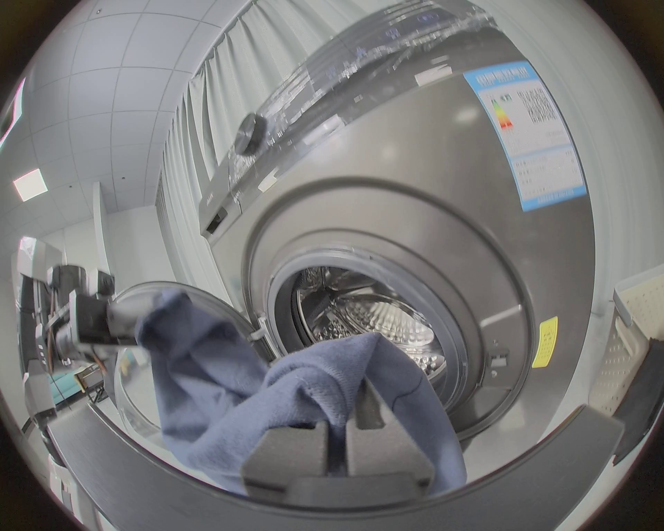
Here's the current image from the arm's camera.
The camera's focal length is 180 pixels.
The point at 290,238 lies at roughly 233 millimeters from the camera.
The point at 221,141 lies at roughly 1021 millimeters from the camera.
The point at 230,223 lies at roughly 288 millimeters from the camera.
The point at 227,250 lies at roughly 328 millimeters from the camera.
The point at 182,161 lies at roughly 1244 millimeters from the camera.
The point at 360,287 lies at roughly 545 millimeters from the camera.
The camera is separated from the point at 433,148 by 109 millimeters.
